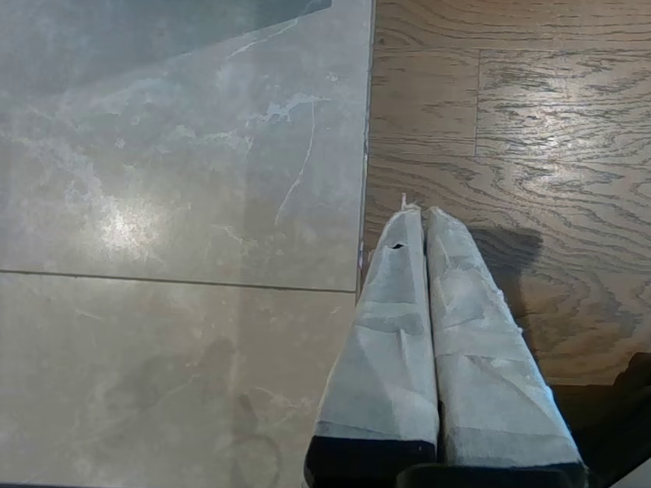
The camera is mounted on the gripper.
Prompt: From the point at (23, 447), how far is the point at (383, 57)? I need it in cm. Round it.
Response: approximately 66 cm

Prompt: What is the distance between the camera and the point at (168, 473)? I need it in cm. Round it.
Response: approximately 64 cm

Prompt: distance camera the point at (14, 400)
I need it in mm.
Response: approximately 669 mm

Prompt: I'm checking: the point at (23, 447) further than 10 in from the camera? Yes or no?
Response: yes

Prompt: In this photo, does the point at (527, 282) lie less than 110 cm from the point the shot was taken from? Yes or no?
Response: yes

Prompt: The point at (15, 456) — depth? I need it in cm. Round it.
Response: approximately 67 cm

